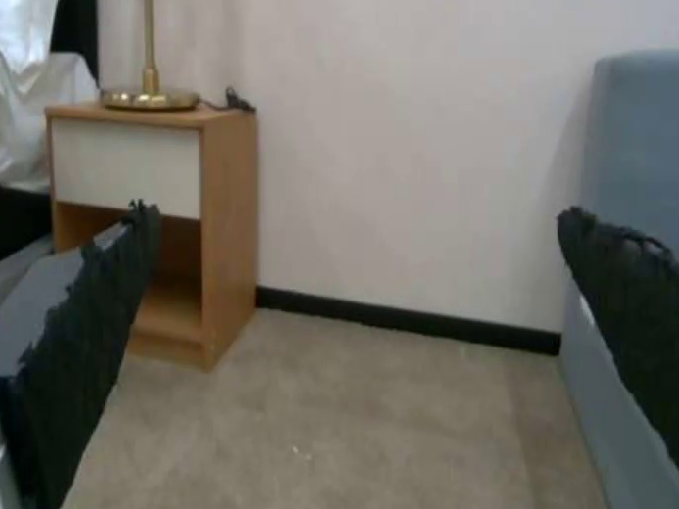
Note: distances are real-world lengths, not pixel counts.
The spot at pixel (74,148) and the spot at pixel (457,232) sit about 93.6 centimetres from each other.
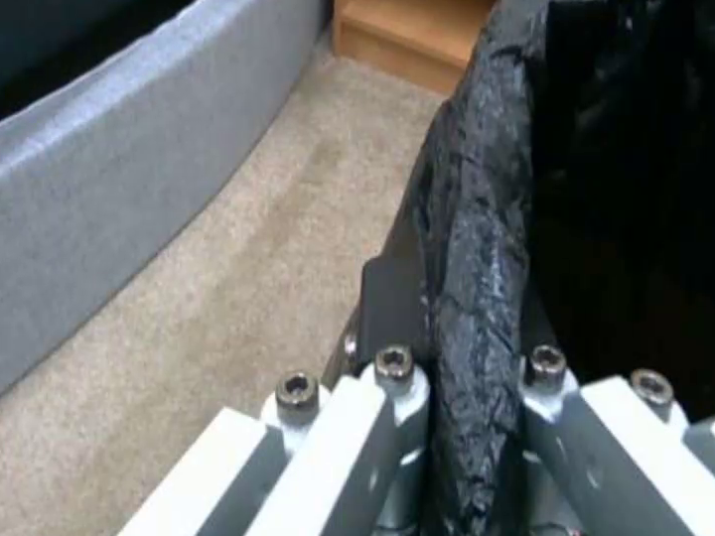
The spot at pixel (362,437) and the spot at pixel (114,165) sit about 52.0 centimetres from each other.
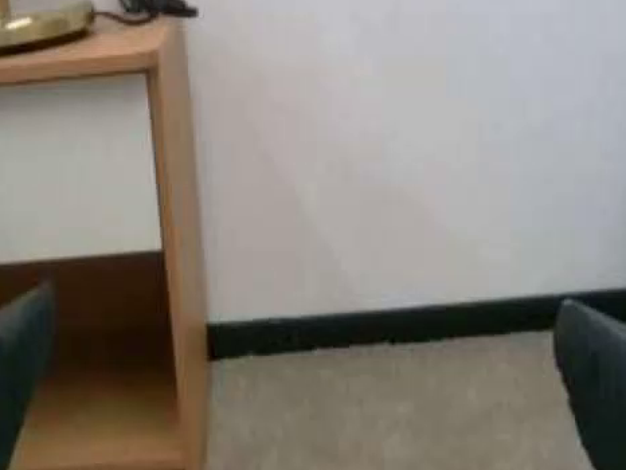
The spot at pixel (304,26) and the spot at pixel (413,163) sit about 23.5 centimetres from each other.
